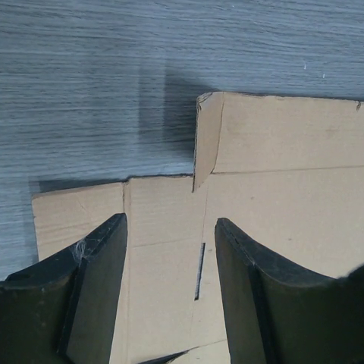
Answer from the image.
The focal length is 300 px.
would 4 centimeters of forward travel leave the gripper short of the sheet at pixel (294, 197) yes
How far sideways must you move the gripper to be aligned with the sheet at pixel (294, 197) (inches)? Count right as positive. 4.3
